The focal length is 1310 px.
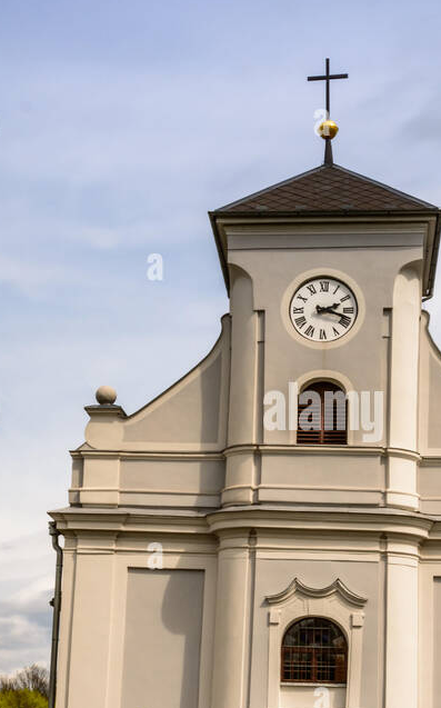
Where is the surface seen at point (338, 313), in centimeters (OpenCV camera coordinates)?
(220, -74, 2441)

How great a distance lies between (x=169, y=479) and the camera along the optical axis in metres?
24.5

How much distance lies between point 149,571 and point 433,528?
5267 millimetres

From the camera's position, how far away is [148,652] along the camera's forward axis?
23.4 m

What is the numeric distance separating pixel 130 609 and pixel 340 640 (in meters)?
3.90

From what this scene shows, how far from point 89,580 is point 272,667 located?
12.4 feet

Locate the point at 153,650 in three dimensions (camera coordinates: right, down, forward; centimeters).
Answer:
(-121, 536, 2341)

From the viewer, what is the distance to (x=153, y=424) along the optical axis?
81.9 feet

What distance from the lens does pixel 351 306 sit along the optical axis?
80.2ft

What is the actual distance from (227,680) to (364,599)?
2.80 m

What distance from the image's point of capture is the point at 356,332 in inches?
954

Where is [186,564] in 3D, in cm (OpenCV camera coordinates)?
(-64, 384, 2381)

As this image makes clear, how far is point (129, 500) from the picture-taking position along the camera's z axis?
24377mm

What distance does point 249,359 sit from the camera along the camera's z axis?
24.4 meters

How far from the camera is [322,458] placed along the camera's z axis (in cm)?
2356

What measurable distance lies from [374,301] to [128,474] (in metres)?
5.63

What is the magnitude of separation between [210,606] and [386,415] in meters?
4.72

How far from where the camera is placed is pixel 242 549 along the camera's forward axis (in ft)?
75.9
